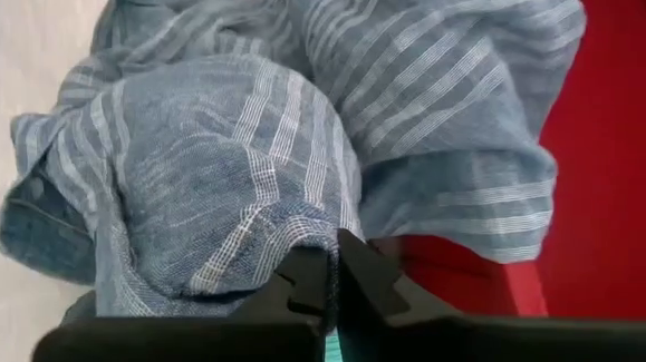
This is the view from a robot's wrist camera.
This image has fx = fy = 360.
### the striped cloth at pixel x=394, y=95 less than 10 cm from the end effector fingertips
No.

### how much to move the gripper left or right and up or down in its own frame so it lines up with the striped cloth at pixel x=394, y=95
5.5 cm to the right, 2.7 cm up.

